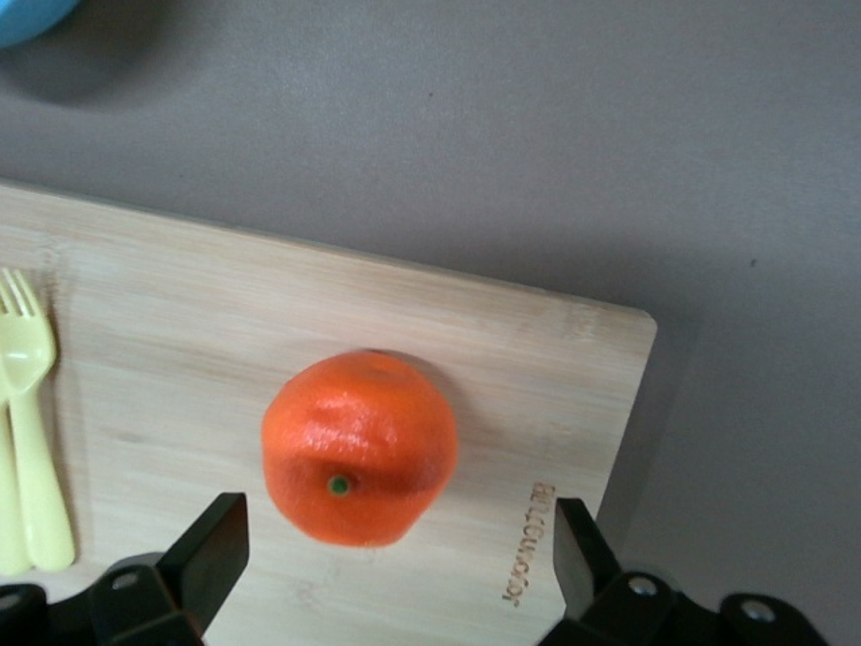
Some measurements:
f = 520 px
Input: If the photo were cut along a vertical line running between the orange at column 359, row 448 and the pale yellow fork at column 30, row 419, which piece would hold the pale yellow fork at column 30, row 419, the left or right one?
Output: Left
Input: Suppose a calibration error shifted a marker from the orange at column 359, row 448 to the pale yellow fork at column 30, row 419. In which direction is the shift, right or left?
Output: Left
